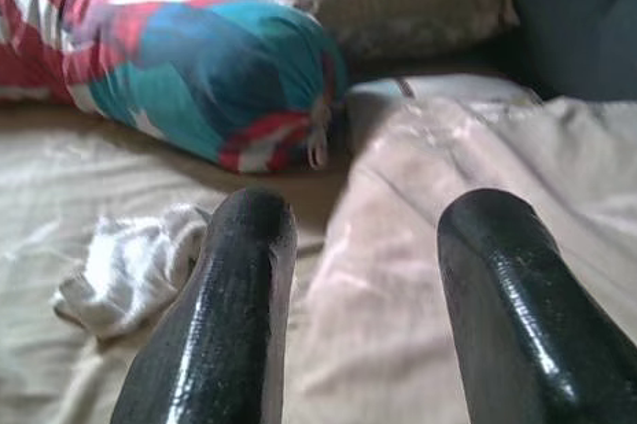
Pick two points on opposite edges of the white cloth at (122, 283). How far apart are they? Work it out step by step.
Physical size: about 14.2 cm
Endpoints: (93, 333), (166, 212)
Size in the image = sqrt((166 - 93)^2 + (333 - 212)^2) = 141 px
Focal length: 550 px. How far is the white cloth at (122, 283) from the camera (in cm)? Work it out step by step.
Distance from the camera = focal length * physical size / size in the image = 550 * 14.2 / 141 = 55.4 cm
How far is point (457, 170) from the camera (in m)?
0.477
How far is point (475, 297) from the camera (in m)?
0.084
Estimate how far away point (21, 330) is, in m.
0.510
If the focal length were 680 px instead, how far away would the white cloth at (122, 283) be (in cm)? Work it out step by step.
Distance from the camera = focal length * physical size / size in the image = 680 * 14.2 / 141 = 68.5 cm
